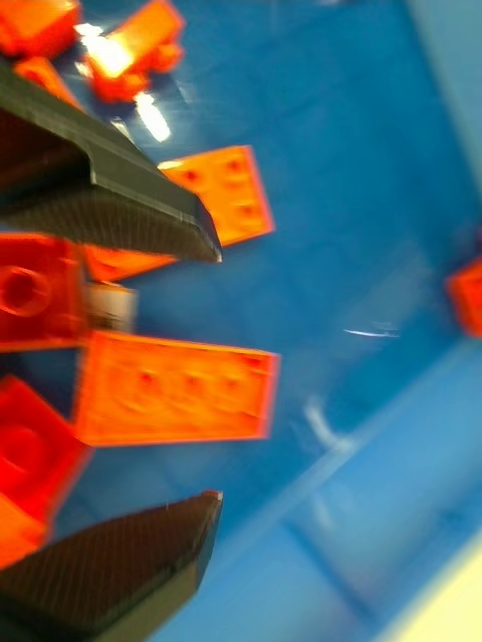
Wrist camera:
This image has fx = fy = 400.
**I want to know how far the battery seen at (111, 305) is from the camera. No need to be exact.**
122 mm

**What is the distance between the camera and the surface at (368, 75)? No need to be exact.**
165 mm

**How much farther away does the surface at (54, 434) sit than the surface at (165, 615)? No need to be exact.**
48 mm

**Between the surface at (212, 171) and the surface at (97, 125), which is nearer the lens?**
the surface at (97, 125)

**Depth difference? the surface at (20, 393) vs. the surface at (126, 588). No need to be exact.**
49 mm

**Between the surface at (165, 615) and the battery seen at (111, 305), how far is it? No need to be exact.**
82 mm

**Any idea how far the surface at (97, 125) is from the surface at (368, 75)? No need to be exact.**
147 mm

